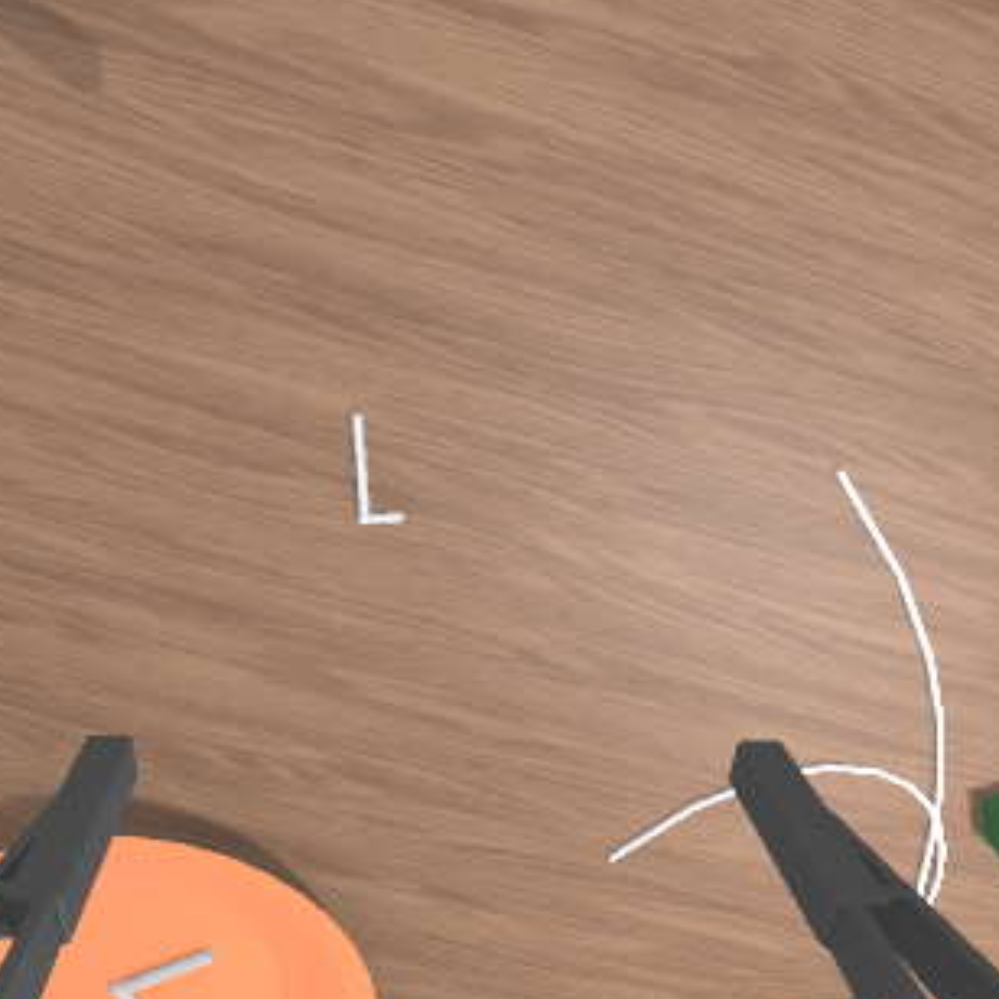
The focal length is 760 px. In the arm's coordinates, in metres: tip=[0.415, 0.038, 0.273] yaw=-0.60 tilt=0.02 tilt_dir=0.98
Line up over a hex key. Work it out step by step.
Hex key: at (362, 476)
Going straight down, the gripper lands at: (408, 439)
Error right in the image ≈ -0.018 m
Error up in the image ≈ -0.015 m
Image right, in the arm's axes = (cos(yaw), sin(yaw)) = (cos(-0.60), sin(-0.60)) = (0.825, -0.565)
Image up, in the arm's axes = (-sin(yaw), cos(yaw)) = (0.565, 0.825)
Move = error right * image right + error up * image up = -0.018 * (0.825, -0.565) + (-0.015) * (0.565, 0.825) = (-0.023, -0.002) m
New position = tip + move = (0.415, 0.038) + (-0.023, -0.002) = (0.392, 0.036) m
Length of the move = sqrt((-0.023)^2 + (-0.002)^2) = 0.023 m
Lined up before the move (within 0.02 m)? 0.023 >= 0.02, so no
